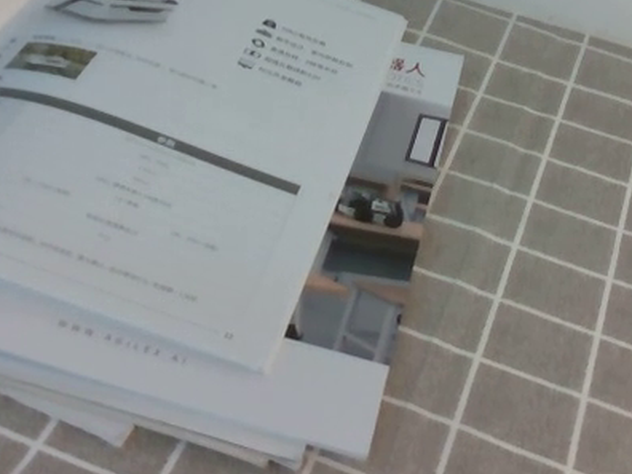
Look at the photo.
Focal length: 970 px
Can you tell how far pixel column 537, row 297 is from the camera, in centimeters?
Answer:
46.1 cm.
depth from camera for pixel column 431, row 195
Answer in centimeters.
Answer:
50.2 cm.
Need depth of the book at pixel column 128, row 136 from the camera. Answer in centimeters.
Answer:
47.1 cm.
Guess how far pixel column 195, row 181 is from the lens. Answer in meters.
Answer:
0.459 m.
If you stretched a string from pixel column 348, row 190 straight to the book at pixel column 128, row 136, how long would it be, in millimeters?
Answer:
110 mm.
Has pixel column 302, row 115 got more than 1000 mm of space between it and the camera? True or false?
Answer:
False.
